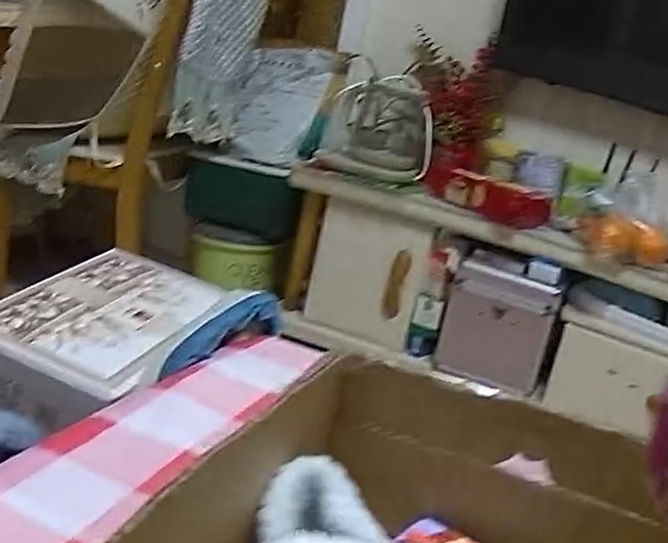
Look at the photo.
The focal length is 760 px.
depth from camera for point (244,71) Point (244,71) sits about 1.71 meters away.
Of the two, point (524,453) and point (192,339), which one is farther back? It's point (192,339).
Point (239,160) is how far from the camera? I'd estimate 1.73 meters.
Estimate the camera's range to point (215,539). About 0.27 meters from the camera.
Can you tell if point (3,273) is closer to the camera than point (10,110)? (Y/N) N
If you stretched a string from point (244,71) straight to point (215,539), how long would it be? Close to 1.56 meters.
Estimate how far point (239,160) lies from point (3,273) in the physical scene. The distance is about 0.62 meters.
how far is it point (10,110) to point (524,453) It comes to 1.43 meters.
